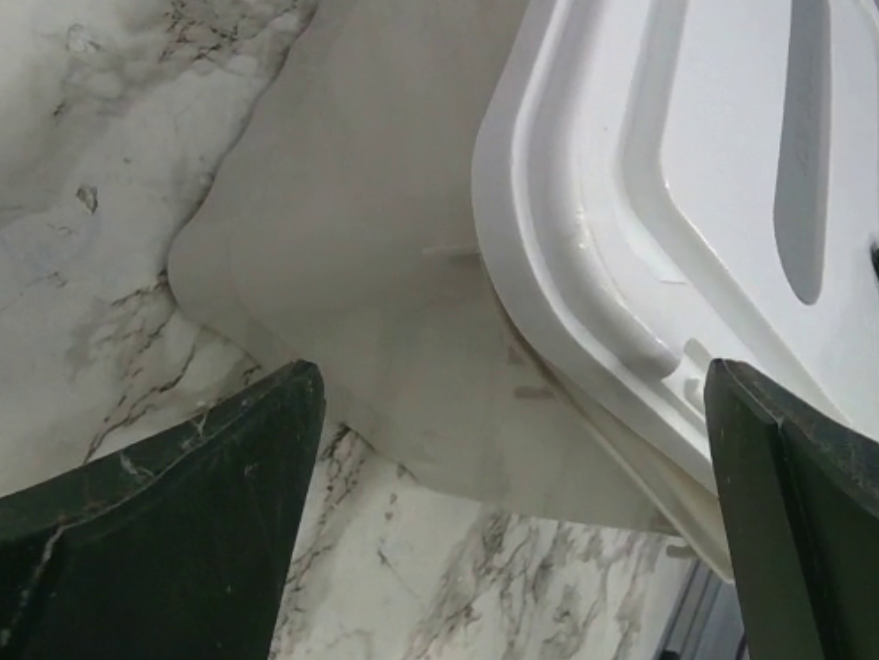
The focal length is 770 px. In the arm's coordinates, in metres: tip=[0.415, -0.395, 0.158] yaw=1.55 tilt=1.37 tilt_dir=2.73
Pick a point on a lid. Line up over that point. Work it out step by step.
Lid: pixel (686, 148)
Spot straight below the gripper: (89, 411)
Gap right in the picture ≈ 0.027 m
Gap up in the picture ≈ 0.053 m
Picture right, in the arm's axes = (cos(yaw), sin(yaw)) = (cos(1.55), sin(1.55)) = (0.021, 1.000)
Picture up, in the arm's axes = (-sin(yaw), cos(yaw)) = (-1.000, 0.021)
Move = gap right × picture right + gap up × picture up = 0.027 × (0.021, 1.000) + 0.053 × (-1.000, 0.021) = (-0.052, 0.028) m
Goal = tip + move = (0.415, -0.395) + (-0.052, 0.028) = (0.363, -0.367) m
Length of the move = √((-0.052)² + 0.028²) = 0.059 m
Already lined up (within 0.02 m)? 0.059 ≥ 0.02, so no
